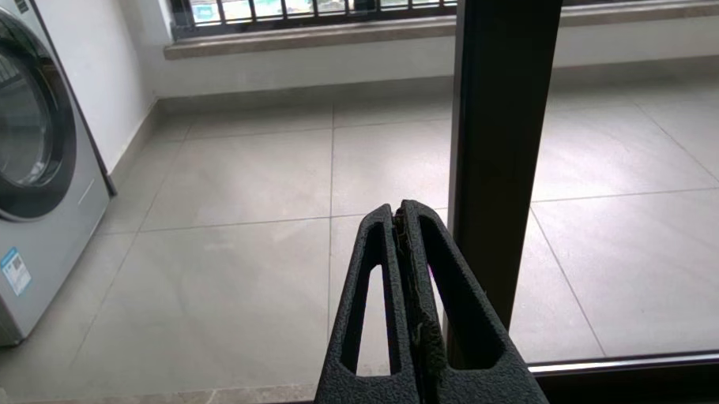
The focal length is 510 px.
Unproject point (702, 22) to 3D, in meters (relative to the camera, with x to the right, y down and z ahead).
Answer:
(1.339, -0.702, 2.029)

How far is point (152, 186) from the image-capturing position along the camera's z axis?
70.04 inches

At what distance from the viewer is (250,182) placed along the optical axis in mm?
1763

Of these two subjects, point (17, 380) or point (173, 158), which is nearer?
point (17, 380)

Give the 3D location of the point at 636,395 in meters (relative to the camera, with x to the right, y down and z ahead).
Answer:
(0.538, 0.378, 0.961)

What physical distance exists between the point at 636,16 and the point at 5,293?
7.504 feet

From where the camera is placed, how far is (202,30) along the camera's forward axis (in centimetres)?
220.5

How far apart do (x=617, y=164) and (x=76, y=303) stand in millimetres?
1692

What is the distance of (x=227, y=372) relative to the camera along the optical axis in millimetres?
1147

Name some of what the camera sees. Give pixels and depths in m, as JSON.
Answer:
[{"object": "bottom track", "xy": [679, 383], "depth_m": 0.951}]

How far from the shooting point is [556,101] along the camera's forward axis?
2.044 metres

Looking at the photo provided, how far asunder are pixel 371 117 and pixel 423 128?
22.3 centimetres

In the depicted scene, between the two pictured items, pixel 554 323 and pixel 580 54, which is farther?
pixel 580 54

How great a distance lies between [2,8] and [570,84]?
1926 millimetres

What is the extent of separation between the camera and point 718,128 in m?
1.780

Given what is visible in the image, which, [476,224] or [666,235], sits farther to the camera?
[666,235]

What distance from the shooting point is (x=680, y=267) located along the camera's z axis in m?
1.311

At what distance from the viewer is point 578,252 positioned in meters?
1.389
